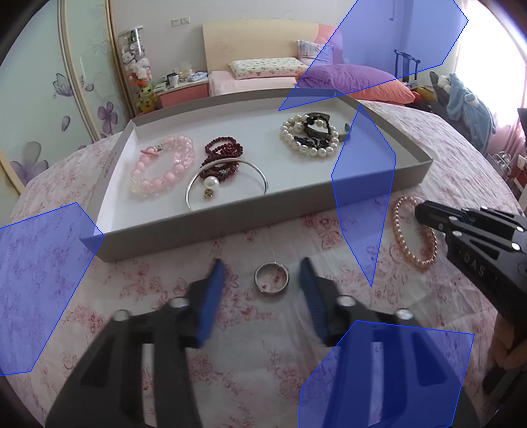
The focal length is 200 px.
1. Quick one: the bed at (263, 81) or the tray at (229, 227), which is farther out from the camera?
The bed.
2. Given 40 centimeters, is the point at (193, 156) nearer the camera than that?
Yes.
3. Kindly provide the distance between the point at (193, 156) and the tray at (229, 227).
10.3 centimeters.
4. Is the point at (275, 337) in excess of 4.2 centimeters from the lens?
Yes.
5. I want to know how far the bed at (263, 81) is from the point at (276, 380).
164.1 centimeters.
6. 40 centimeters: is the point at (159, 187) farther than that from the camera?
No.
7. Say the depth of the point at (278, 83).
127.1 centimeters.
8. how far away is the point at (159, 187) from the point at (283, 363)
17.1 centimeters.
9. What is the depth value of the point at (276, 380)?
8.4 centimeters.
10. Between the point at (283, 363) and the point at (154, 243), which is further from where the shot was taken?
The point at (154, 243).
